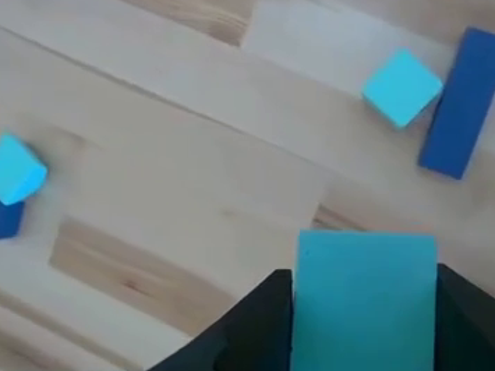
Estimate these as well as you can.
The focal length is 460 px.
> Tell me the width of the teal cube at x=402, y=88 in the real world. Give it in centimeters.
3.3 cm.
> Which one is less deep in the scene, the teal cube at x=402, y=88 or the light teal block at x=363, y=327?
The light teal block.
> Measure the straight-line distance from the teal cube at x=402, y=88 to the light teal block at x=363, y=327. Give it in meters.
0.162 m.
